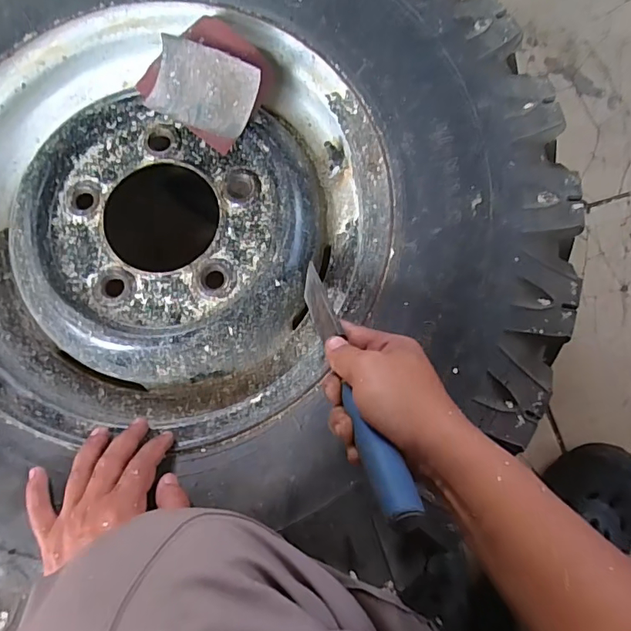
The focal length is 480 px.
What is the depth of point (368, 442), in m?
0.34
